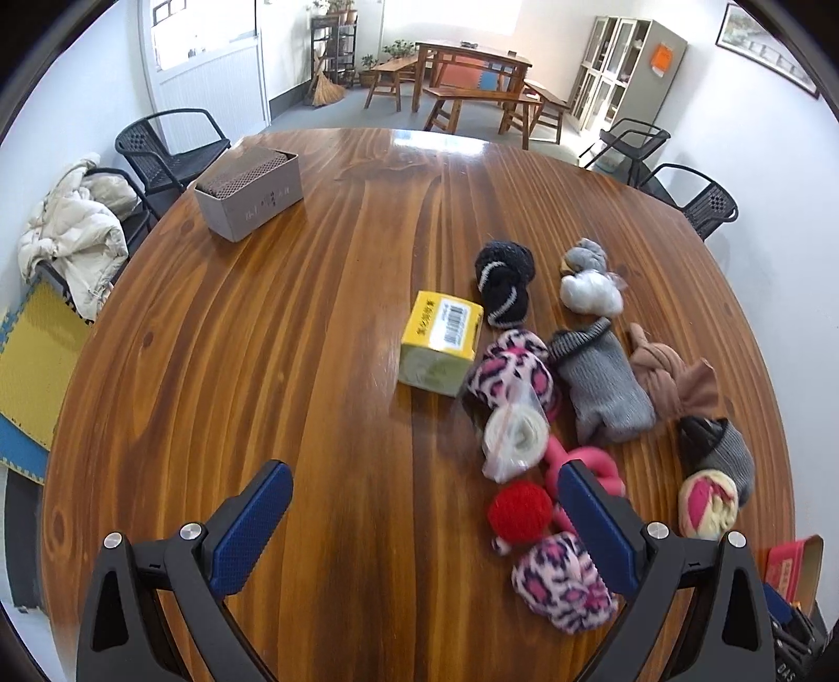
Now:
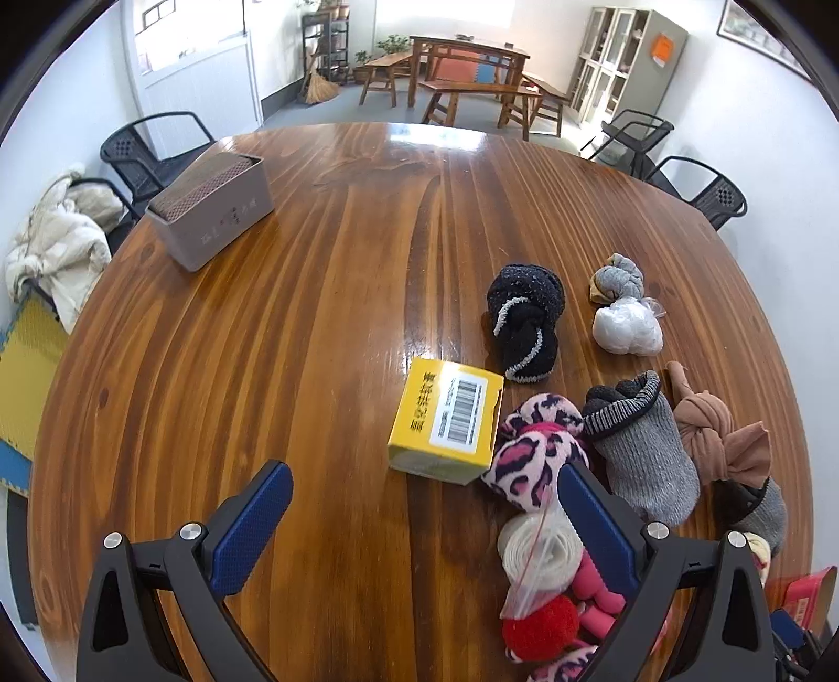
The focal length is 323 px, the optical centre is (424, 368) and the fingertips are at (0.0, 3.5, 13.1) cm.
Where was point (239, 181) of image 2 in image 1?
[280, 170]
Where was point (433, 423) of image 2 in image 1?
[432, 330]
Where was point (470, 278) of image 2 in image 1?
[462, 253]
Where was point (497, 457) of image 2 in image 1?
[480, 369]
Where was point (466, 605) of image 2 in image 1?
[458, 496]
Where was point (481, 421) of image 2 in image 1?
[466, 331]
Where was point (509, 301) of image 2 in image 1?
[490, 264]
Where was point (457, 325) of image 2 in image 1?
[451, 285]
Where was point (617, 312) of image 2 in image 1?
[580, 279]
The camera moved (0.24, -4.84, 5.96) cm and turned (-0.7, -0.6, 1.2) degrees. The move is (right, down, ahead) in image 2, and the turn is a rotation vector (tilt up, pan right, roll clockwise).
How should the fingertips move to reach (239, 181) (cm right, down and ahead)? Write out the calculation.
Same point in image 1: (280, 170)
Lens distortion: too large to triangulate
Depth ≈ 21.2 cm
Right of the camera ≈ -16.1 cm
Down from the camera ≈ -16.3 cm
Offset = (right, down, depth) - fingertips = (-16.1, -16.3, 21.2) - (0.0, 3.5, 13.1) = (-16.1, -19.8, 8.1) cm
Would the fingertips close on that exact spot? no
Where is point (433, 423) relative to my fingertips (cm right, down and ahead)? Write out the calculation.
Same point in image 1: (432, 330)
Lens distortion: small
Without the rotation = (432, 330) rotated by (0.7, 0.6, -1.2) degrees = (435, 326)
Parallax in y = 326 - 423 = -97 px
Pixels from centre = 326 - 368 = -42 px
Depth = (focal length × move down - pixels from centre × move ahead) / parallax = (323 × (-4.84) - (-42) × 5.96) / (-97) = (-1563.32 - (-250.32)) / (-97) = -1313 / (-97) = 13.5 cm
Right of the camera = (x - centre x) × depth / focal length = (433 - 424) × 13.5 / 323 = 0.4 cm
Down from the camera = (y - centre y) × depth / focal length = (423 - 368) × 13.5 / 323 = 2.3 cm
Offset = (right, down, depth) - fingertips = (0.4, 2.3, 13.5) - (0.0, 3.5, 13.1) = (0.4, -1.2, 0.4) cm
Would the fingertips close on that exact spot? maybe
